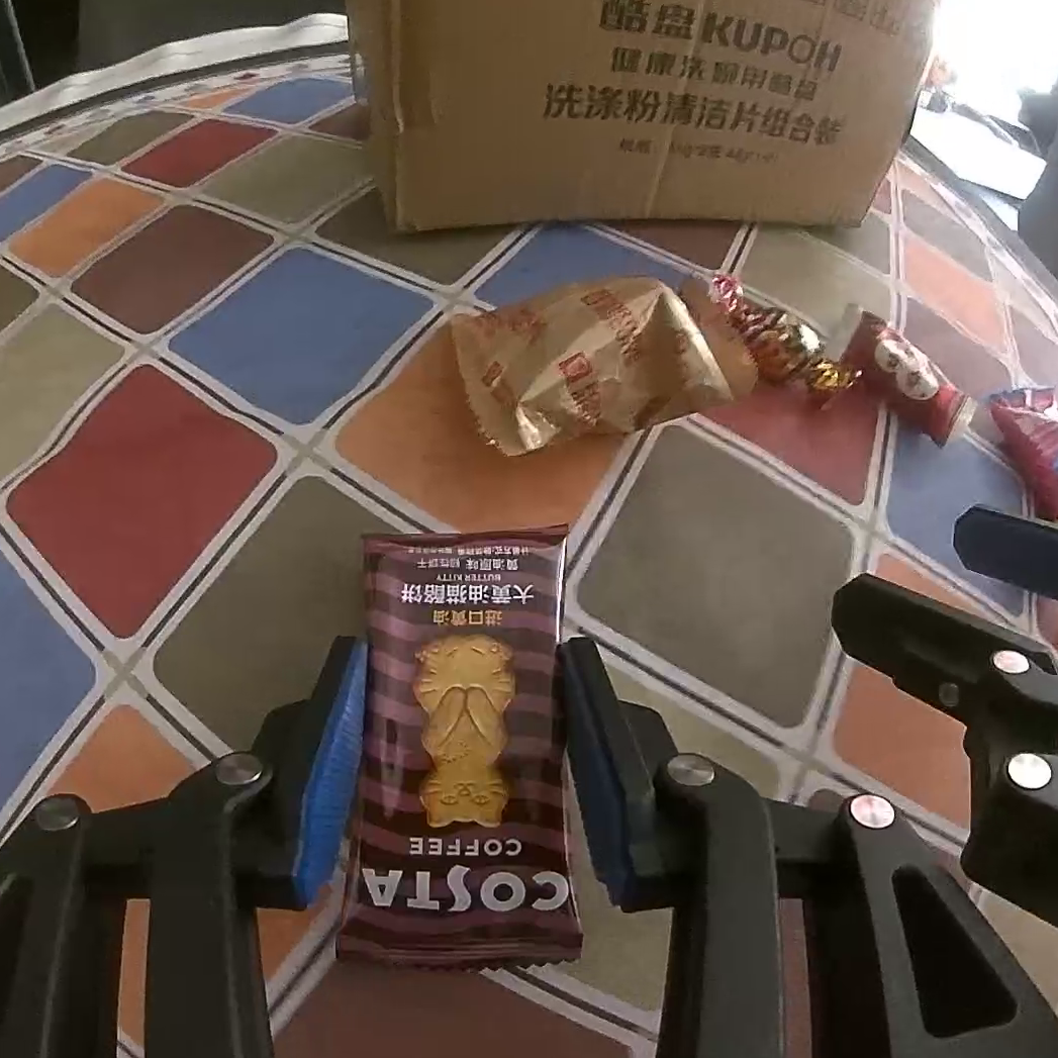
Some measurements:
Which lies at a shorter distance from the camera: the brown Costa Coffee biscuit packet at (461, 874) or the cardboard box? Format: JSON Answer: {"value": "brown Costa Coffee biscuit packet"}
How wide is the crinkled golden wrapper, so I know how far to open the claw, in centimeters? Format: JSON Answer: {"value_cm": 4.0}
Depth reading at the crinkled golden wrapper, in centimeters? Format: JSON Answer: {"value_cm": 14.2}
